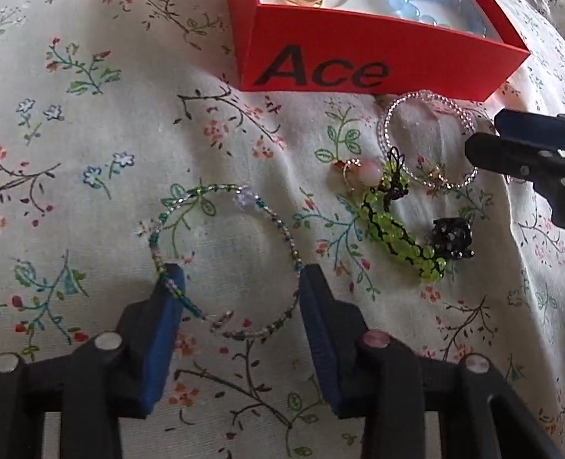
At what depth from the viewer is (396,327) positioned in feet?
0.468

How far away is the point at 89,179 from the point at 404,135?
0.160 meters

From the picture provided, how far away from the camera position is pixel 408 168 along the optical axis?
0.179m

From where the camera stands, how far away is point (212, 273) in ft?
0.437

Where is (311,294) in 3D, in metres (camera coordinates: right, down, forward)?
(0.009, 0.020, 0.106)

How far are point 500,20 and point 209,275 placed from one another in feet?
0.785

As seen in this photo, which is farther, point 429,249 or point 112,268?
point 429,249

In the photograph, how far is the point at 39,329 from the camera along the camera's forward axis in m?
0.102

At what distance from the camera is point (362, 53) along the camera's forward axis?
152mm

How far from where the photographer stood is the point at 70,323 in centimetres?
10.7

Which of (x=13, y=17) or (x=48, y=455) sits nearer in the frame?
(x=48, y=455)

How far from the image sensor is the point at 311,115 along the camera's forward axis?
170mm

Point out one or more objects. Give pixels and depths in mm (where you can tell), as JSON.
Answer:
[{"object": "thin beaded bangle", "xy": [222, 193]}, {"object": "clear bead bracelet", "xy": [426, 142]}, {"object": "blue bead bracelet", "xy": [426, 2]}, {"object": "red box", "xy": [368, 71], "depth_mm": 166}, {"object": "floral bed cover", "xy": [25, 113], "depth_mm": 125}]

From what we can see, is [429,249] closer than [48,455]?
No

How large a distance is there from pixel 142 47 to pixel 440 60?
0.159 meters

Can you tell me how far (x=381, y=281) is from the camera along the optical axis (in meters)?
0.150

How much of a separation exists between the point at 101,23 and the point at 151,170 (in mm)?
99

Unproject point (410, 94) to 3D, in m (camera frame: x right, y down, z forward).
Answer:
(0.078, -0.077, 0.187)
